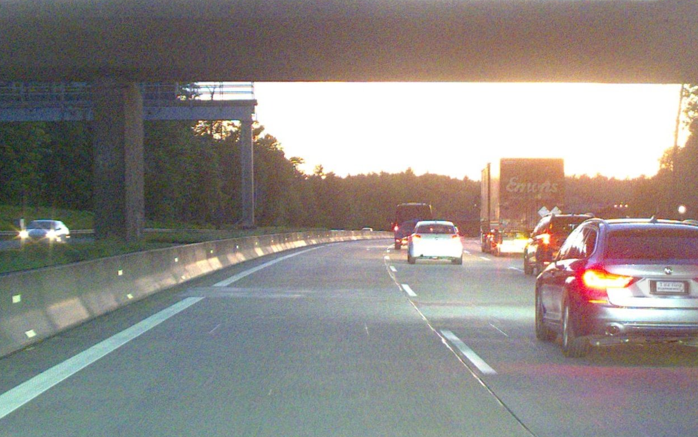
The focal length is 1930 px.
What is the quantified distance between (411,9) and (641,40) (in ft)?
18.4

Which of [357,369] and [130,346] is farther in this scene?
[130,346]

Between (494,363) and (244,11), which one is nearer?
(494,363)

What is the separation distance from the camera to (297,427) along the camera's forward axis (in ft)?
43.6

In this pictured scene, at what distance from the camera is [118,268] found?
1183 inches

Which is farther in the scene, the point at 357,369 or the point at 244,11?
the point at 244,11

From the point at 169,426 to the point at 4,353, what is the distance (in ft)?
20.2

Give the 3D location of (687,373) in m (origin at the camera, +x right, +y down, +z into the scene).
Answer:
(3.15, 1.44, 17.98)

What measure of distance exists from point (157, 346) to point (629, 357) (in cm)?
504

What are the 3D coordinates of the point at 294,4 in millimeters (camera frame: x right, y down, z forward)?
(-1232, -4807, 43736)

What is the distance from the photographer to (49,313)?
2263 cm

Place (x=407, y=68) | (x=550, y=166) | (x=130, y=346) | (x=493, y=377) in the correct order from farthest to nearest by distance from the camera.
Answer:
(x=550, y=166) > (x=407, y=68) > (x=130, y=346) > (x=493, y=377)

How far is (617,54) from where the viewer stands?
4514cm

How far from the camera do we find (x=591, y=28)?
45089 mm

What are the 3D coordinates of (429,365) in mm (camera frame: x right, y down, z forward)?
(782, 1404, 18538)

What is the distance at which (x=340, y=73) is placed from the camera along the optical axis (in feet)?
159

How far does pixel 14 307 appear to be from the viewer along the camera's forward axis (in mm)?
20839

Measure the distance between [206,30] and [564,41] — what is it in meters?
8.40

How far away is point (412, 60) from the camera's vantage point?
45.3 meters

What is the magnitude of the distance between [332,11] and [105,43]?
556cm

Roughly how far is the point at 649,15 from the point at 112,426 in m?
32.5

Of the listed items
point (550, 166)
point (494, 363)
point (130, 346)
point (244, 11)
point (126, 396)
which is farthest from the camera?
point (550, 166)

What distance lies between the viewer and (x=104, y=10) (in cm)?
4376
